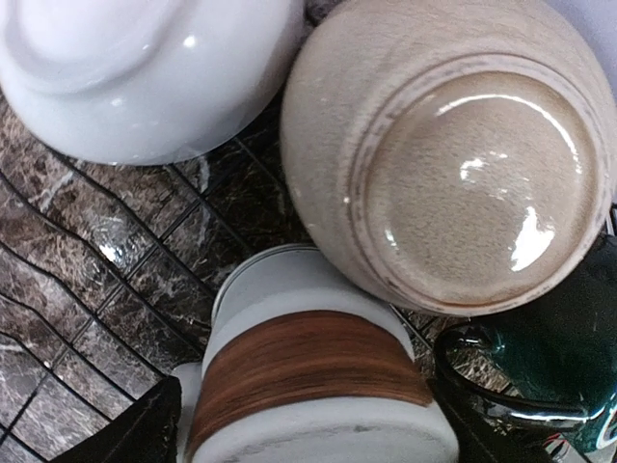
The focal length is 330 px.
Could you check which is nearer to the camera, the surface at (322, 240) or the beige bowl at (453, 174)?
I'd say the beige bowl at (453, 174).
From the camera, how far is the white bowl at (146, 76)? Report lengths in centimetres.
Approximately 6.7 centimetres.
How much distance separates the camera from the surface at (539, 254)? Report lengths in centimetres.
6.1 centimetres from the camera.
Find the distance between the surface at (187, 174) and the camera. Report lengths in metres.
Approximately 0.140 metres.
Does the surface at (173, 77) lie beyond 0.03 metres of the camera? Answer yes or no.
yes
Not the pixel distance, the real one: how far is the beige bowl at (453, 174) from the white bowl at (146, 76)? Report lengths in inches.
I get 2.8 inches.
